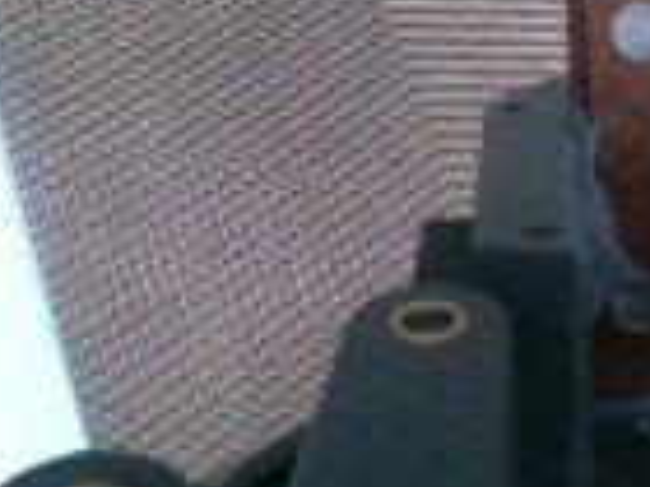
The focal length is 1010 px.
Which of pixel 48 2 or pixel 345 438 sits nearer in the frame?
pixel 345 438

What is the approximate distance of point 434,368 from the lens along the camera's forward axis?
68 mm

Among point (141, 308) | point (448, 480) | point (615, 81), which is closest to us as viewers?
point (448, 480)

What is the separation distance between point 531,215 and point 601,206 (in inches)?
0.79

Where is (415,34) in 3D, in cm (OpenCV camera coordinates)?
(1.4, -3.2, 15.4)

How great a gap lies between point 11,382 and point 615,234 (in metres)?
0.09

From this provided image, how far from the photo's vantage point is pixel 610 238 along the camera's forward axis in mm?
93

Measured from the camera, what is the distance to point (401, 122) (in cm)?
15.2

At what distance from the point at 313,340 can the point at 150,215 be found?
0.096 feet

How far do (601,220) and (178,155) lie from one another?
0.250 feet

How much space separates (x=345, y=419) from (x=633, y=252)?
43 millimetres

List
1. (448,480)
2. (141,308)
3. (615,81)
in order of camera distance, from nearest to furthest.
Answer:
(448,480) → (615,81) → (141,308)

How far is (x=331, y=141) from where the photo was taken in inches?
5.98

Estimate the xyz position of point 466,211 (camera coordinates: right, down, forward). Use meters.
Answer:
(0.021, -0.005, 0.147)

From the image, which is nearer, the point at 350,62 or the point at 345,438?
the point at 345,438

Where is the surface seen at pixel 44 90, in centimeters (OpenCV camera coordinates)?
(-3.9, -2.3, 15.5)

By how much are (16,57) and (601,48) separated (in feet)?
0.31

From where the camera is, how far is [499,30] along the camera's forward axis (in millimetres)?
153

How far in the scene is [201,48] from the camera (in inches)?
6.13

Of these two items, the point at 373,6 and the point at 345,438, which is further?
the point at 373,6

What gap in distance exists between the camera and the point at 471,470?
0.192 ft

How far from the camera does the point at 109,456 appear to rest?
0.225 ft

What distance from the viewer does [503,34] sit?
15.3cm
